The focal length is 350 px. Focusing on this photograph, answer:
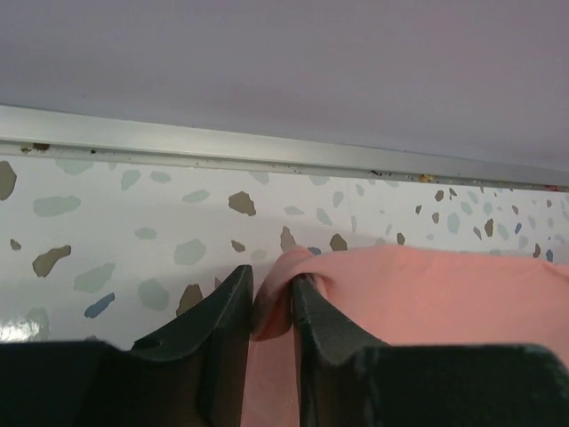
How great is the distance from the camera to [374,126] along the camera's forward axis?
256 mm

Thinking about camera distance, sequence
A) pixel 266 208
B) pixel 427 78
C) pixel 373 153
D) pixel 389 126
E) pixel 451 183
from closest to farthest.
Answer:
pixel 427 78, pixel 266 208, pixel 389 126, pixel 373 153, pixel 451 183

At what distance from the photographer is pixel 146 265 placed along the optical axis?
7.66 inches

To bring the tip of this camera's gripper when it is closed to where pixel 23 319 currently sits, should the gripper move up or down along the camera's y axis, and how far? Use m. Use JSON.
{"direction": "down", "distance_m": 0.026}

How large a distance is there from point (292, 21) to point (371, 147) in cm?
15.9

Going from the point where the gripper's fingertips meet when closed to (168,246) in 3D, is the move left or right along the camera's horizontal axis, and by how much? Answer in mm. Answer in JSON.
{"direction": "left", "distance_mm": 63}

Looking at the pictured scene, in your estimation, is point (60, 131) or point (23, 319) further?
point (60, 131)

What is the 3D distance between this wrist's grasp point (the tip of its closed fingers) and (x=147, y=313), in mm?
86

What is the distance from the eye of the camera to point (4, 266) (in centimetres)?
16.7

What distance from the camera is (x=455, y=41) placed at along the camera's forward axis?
0.565 feet

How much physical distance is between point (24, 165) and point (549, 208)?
0.481 metres

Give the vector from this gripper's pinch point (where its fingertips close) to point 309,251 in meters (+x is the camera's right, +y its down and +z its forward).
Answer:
(0.022, 0.000, 0.093)

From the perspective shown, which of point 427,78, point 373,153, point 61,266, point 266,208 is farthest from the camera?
point 373,153

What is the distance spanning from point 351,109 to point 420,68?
5.0 cm

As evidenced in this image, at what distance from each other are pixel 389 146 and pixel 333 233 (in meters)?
0.100

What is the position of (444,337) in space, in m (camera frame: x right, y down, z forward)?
(0.134, 0.105, 0.298)

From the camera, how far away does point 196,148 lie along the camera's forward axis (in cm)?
22.5

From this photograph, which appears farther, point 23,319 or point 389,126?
point 389,126

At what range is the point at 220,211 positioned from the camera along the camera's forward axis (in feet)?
0.725

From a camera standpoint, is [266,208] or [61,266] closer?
[61,266]

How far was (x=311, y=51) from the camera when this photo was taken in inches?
6.60

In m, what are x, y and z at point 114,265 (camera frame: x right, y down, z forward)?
(-0.096, 0.027, 0.188)

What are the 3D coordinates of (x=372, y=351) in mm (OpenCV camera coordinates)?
(8, 13, 34)

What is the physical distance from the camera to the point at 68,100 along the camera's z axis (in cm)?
18.3

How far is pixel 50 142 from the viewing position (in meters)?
0.191

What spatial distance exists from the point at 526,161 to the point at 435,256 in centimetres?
19.0

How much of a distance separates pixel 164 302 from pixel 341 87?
15.9 centimetres
